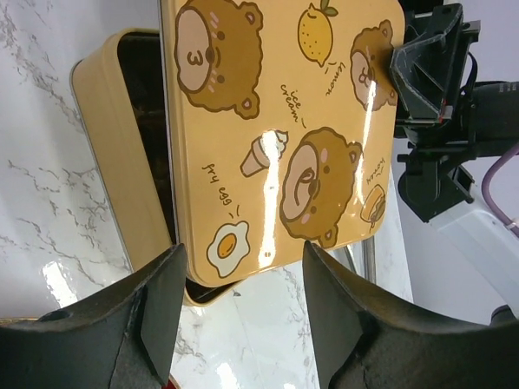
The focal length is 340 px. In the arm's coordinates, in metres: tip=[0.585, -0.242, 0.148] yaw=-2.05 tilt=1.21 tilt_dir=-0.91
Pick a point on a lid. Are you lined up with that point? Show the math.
Lid: at (282, 99)
Going straight down, the gripper lands at: (106, 253)
Gap right in the picture ≈ 0.049 m
Gap up in the picture ≈ 0.092 m
Picture right, in the arm's axes = (cos(yaw), sin(yaw)) = (cos(-2.05), sin(-2.05)) = (-0.461, -0.887)
Picture up, in the arm's axes = (-sin(yaw), cos(yaw)) = (0.887, -0.461)
Move = gap right * picture right + gap up * picture up = 0.049 * (-0.461, -0.887) + 0.092 * (0.887, -0.461) = (0.059, -0.086) m
Goal = tip + move = (0.585, -0.242) + (0.059, -0.086) = (0.644, -0.328) m
Distance to move = sqrt(0.059^2 + (-0.086)^2) = 0.104 m
Lined up (within 0.02 m)? 0.104 >= 0.02, so no
